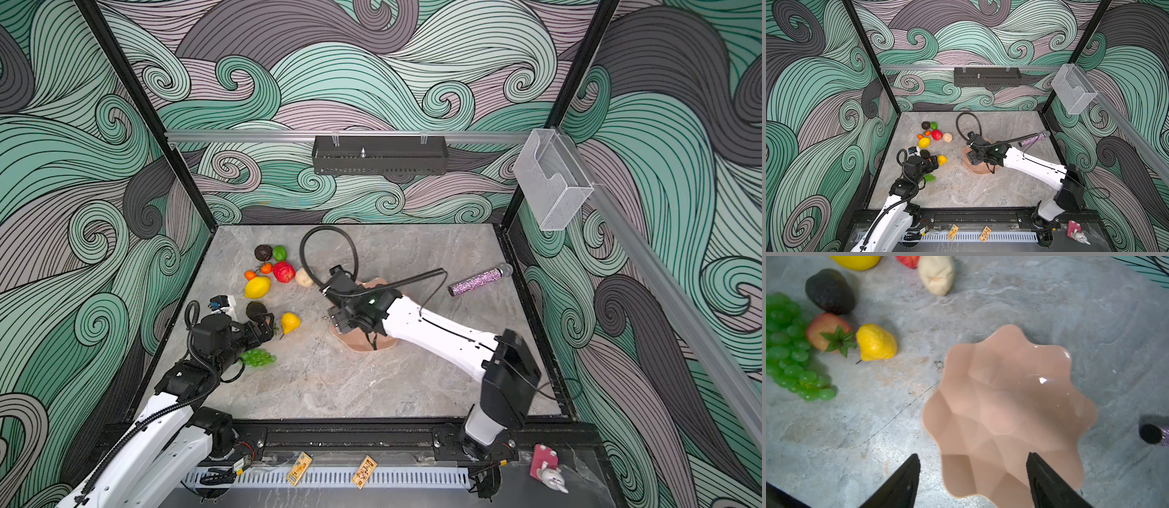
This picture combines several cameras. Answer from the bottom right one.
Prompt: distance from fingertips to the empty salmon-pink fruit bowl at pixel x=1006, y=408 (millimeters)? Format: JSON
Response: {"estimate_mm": 183}

